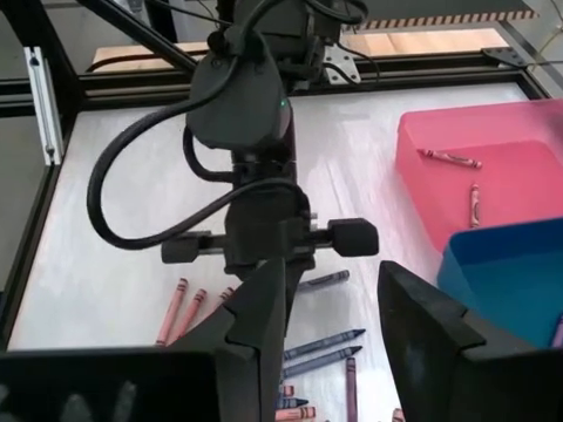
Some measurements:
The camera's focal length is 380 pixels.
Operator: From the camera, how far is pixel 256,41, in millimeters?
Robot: About 244 mm from the camera.
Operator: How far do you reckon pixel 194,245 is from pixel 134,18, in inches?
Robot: It comes to 14.0 in.
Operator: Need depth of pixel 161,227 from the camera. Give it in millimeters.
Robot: About 459 mm from the camera.
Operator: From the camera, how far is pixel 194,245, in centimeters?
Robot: 32.7 cm, roughly.
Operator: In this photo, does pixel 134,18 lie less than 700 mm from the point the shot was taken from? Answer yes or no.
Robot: Yes
